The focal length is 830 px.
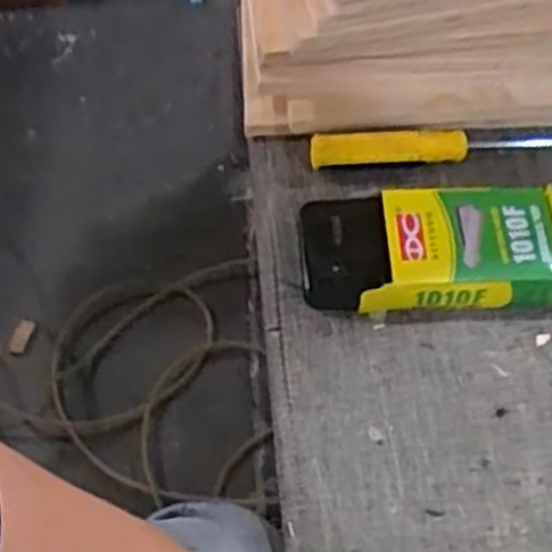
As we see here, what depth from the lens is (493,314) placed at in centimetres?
58.3

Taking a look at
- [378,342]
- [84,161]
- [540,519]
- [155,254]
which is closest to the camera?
[540,519]

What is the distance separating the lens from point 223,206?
125.9 centimetres

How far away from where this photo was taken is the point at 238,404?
108.9 centimetres

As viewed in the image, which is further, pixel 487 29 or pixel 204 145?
pixel 204 145

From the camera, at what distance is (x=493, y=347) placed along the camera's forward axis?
57.0 centimetres

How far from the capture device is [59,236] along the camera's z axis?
129.7 cm

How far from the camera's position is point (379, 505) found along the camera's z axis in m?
0.512

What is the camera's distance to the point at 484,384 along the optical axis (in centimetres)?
55.7

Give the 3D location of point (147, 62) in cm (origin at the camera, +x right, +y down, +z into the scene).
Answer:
(-22.4, -37.2, 142.3)

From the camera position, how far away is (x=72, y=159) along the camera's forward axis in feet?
4.535

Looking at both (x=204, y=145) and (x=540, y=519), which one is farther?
(x=204, y=145)

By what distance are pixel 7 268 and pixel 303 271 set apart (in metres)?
0.729

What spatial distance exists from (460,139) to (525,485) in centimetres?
25.4

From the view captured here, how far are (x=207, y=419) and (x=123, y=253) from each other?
1.008 ft

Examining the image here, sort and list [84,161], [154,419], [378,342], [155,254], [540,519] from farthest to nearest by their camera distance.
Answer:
[84,161] > [155,254] > [154,419] > [378,342] > [540,519]

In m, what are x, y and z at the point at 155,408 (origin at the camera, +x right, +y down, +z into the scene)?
(-0.160, 0.175, 1.084)

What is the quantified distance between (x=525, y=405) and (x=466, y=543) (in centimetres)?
9.9

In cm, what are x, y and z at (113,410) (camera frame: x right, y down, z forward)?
(-21.7, 17.9, 108.2)

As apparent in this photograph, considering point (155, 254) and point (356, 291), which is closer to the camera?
point (356, 291)

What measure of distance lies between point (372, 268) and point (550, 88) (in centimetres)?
20.7

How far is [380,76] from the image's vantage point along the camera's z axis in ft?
2.026

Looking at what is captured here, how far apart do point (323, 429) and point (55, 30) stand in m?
1.134
